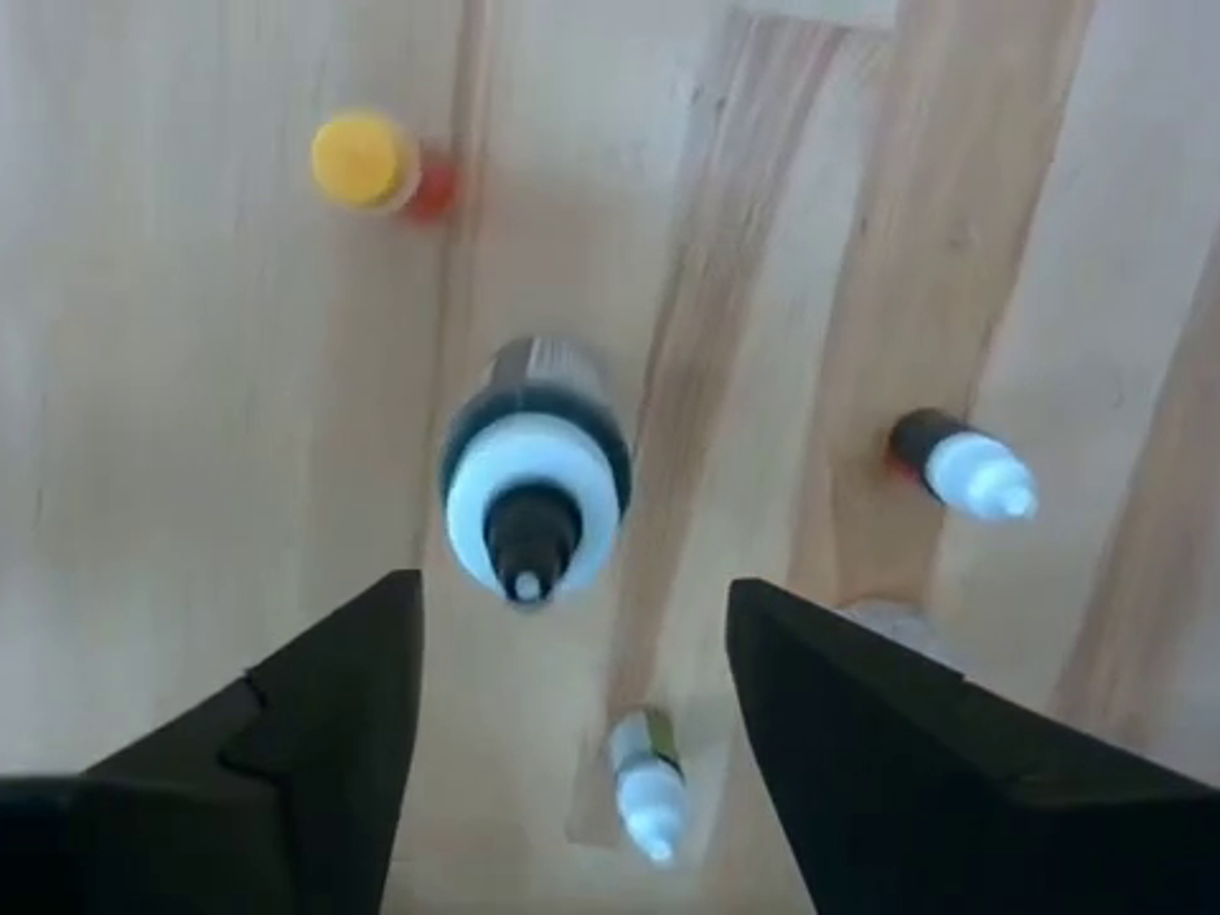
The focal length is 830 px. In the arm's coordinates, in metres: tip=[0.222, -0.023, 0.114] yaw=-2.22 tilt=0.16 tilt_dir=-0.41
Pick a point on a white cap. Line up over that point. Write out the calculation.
White cap: pixel (537, 484)
Where the gripper would land: (576, 587)
Gap right in the picture ~ -0.005 m
Gap up in the picture ~ 0.014 m
Picture right, in the arm's axes = (cos(yaw), sin(yaw)) = (cos(-2.22), sin(-2.22)) = (-0.605, -0.797)
Picture up, in the arm's axes = (-sin(yaw), cos(yaw)) = (0.797, -0.605)
Move = gap right * picture right + gap up * picture up = -0.005 * (-0.605, -0.797) + 0.014 * (0.797, -0.605) = (0.014, -0.004) m
Target = tip + move = (0.222, -0.023) + (0.014, -0.004) = (0.236, -0.027) m
Length of the move = sqrt(0.014**2 + (-0.004)**2) = 0.015 m
Lined up to begin with (within 0.02 m)? 0.015 < 0.02, so yes
